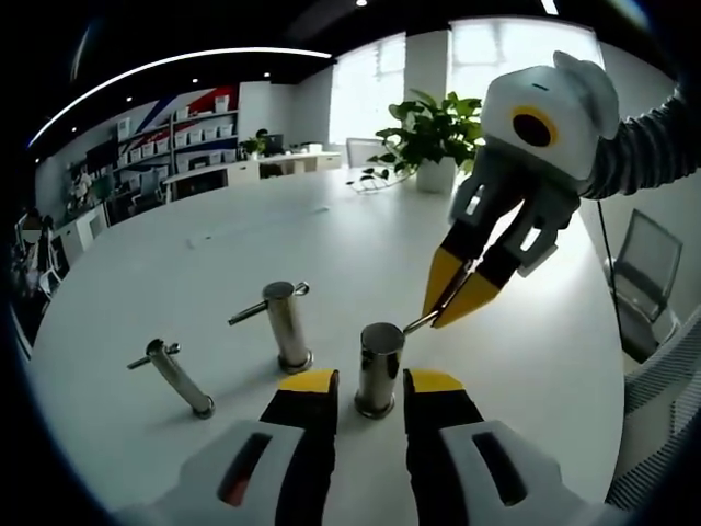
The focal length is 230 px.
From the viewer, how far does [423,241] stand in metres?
0.36

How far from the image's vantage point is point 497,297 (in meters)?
0.23

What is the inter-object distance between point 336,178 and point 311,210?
48.0 cm

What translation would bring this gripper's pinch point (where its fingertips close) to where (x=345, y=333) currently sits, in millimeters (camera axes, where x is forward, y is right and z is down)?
(69, -20, -5)

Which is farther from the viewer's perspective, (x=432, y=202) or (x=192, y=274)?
(x=432, y=202)

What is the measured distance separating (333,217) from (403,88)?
286.4 centimetres

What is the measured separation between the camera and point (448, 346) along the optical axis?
17.3 cm

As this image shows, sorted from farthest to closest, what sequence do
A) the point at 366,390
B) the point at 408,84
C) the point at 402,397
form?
the point at 408,84, the point at 402,397, the point at 366,390

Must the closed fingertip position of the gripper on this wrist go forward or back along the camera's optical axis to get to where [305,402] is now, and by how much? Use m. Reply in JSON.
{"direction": "back", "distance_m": 0.043}

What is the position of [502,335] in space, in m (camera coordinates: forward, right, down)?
(0.181, 0.126, 0.063)

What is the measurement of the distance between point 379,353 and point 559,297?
11.57 inches

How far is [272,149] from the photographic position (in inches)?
121.67

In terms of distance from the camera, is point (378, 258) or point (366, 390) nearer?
point (366, 390)

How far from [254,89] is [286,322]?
5967 mm

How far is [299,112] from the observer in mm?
4405

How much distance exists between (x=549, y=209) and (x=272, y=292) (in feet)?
0.57

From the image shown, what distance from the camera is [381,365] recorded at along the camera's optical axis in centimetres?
9.5

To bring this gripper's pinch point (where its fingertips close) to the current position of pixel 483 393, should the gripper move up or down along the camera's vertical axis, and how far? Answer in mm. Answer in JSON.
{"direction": "down", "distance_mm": 31}

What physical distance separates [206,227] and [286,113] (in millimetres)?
5622

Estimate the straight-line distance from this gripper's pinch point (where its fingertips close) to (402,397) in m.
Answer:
0.04

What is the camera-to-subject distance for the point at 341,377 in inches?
5.80

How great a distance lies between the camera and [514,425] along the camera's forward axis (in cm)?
10.5

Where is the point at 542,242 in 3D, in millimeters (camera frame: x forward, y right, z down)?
(110, 107, -15)

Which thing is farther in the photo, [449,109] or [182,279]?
[449,109]

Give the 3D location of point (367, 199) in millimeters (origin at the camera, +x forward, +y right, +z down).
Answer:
(567, 5, -170)

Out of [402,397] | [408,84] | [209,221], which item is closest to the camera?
[402,397]

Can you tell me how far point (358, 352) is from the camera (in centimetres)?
16.8
